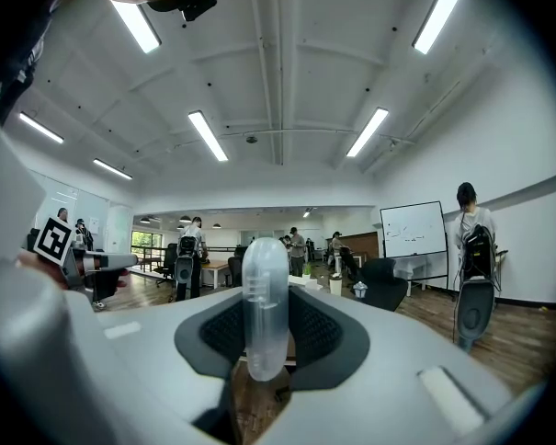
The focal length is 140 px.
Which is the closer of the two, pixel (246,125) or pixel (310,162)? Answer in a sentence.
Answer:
Between pixel (246,125) and pixel (310,162), the lens is nearest to pixel (246,125).
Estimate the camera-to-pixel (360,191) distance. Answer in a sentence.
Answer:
The range from the camera to pixel (360,191) is 347 centimeters.
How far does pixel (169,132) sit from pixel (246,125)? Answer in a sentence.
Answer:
Taking depth into account, pixel (246,125) and pixel (169,132) are 182 centimeters apart.
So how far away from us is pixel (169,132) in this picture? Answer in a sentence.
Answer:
Seen from the camera, pixel (169,132) lies at a depth of 232 centimeters.
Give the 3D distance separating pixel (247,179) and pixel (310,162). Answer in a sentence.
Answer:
The distance of pixel (247,179) from pixel (310,162) is about 180 centimeters.
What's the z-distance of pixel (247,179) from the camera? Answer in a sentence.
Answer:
The depth of pixel (247,179) is 361 centimeters.
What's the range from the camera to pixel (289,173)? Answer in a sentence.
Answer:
In this image, the depth of pixel (289,173) is roughly 361 centimeters.
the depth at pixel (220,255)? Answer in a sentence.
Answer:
Looking through the camera, pixel (220,255) is about 344 centimeters away.
